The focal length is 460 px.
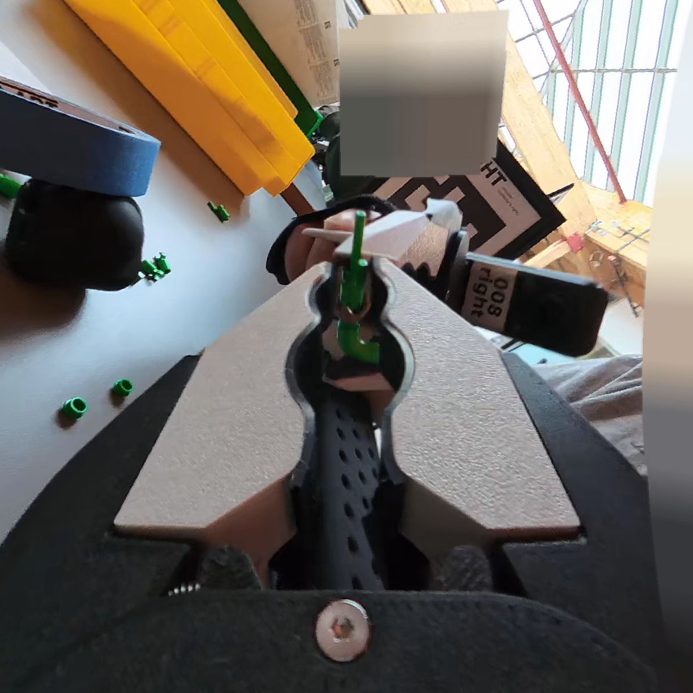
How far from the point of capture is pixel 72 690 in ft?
0.16

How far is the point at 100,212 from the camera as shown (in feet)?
0.61

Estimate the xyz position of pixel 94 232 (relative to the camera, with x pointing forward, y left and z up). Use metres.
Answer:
(0.186, 0.100, 0.048)

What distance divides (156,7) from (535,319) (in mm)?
449

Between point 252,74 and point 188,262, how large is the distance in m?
0.26

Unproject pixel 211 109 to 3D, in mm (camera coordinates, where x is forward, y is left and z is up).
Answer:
(484, 143, 261)

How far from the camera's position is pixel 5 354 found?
0.553 feet

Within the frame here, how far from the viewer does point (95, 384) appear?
0.646 feet

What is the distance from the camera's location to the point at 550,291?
0.846ft

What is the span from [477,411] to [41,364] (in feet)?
0.55

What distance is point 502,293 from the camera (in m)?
0.28

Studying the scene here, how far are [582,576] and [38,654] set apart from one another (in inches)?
2.53

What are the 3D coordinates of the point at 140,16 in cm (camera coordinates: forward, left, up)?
(42.2, 19.4, 31.9)

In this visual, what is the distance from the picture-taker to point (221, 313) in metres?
0.33

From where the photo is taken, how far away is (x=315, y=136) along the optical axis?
1.11m

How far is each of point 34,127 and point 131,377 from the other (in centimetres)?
10.7

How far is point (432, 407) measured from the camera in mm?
84
